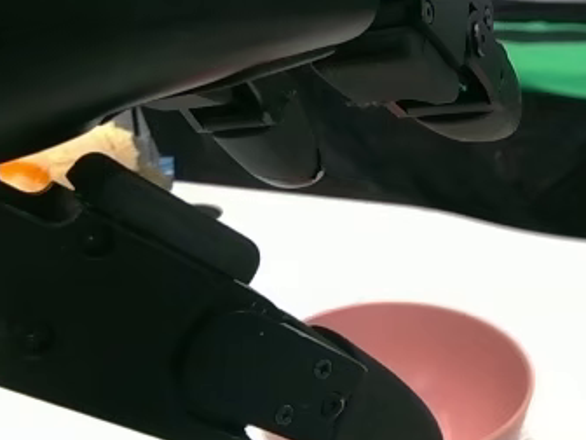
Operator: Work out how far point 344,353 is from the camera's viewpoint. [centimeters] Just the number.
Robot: 10.8
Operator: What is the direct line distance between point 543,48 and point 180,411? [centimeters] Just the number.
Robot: 82.2
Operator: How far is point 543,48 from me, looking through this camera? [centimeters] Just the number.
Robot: 81.4
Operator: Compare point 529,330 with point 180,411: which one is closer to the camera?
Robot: point 180,411
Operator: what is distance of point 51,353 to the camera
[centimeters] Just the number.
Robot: 8.8
